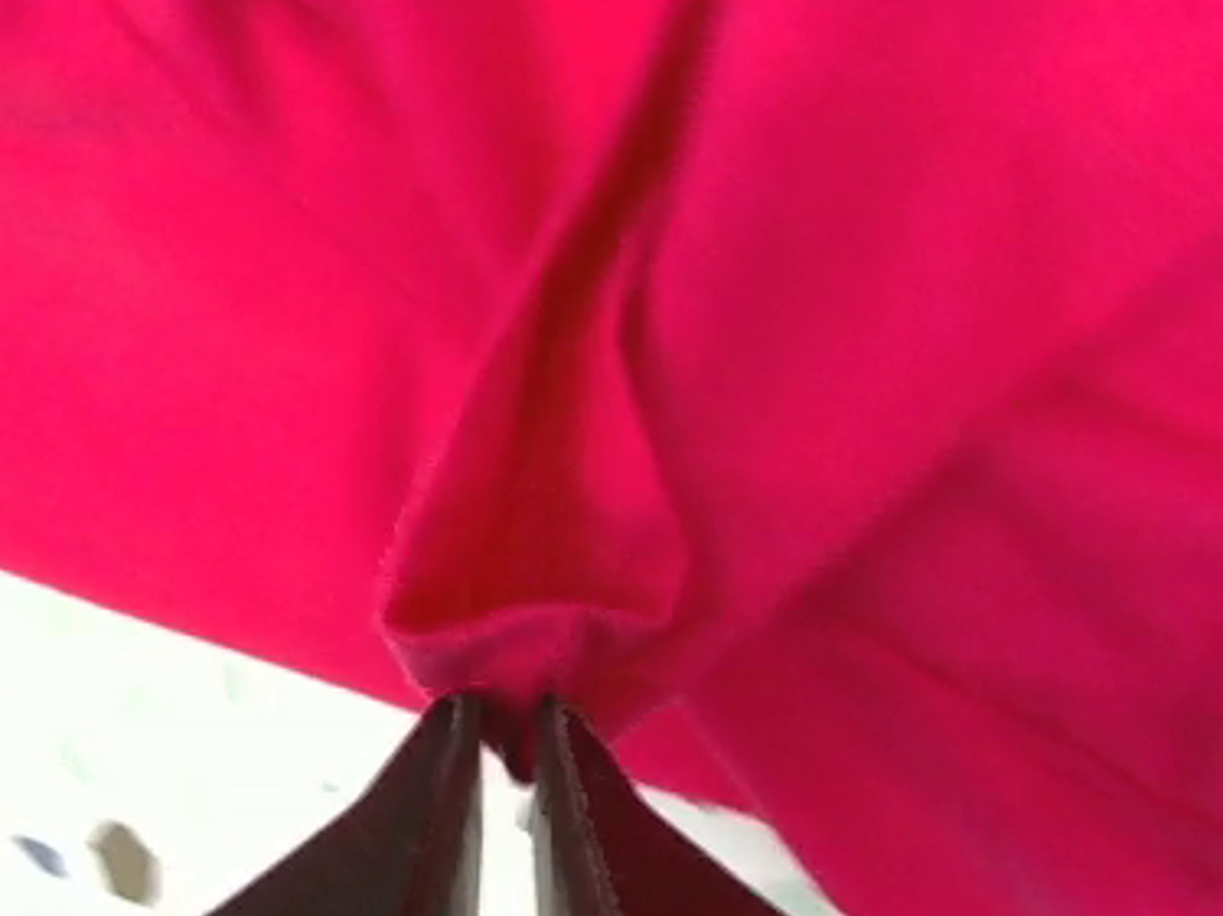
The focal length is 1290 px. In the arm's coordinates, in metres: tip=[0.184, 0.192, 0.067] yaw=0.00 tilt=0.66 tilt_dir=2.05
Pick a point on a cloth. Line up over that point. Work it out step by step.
Cloth: pixel (856, 281)
Going straight down, the gripper lands at: (510, 724)
Offset right in the picture ≈ 0.033 m
Offset up in the picture ≈ 0.049 m
Picture right, in the arm's axes = (cos(yaw), sin(yaw)) = (cos(0.00), sin(0.00)) = (1.000, 0.000)
Picture up, in the arm's axes = (-sin(yaw), cos(yaw)) = (0.000, 1.000)
Move = offset right · picture right + offset up · picture up = 0.033 · (1.000, 0.000) + 0.049 · (0.000, 1.000) = (0.033, 0.049) m
Target = tip + move = (0.184, 0.192) + (0.033, 0.049) = (0.217, 0.241) m
Distance to move = √(0.033² + 0.049²) = 0.059 m
Lined up already (within 0.02 m)? 0.059 ≥ 0.02, so no
